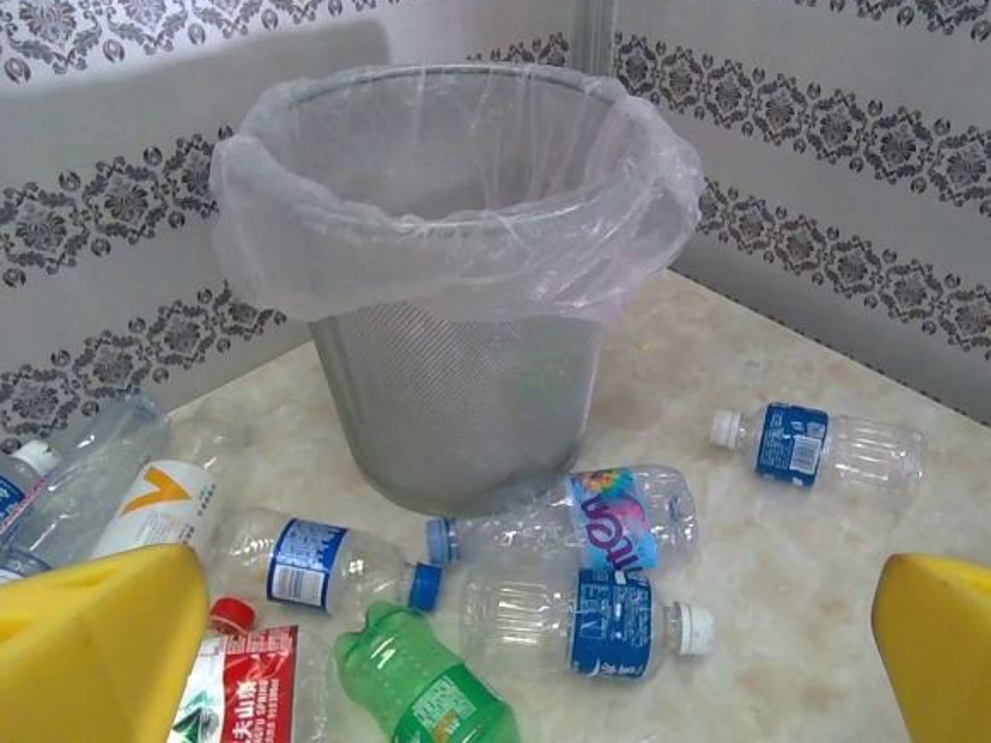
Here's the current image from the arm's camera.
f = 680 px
If I put my fingers on the right side of the green bottle located at (419,684), from the camera's view, are they between the green bottle located at (419,684) and the blue-labelled bottle located at (590,619)?

Yes.

If this photo were mirrored by mistake, on which side of the blue-labelled bottle located at (590,619) would the green bottle located at (419,684) appear, left or right?

Right.

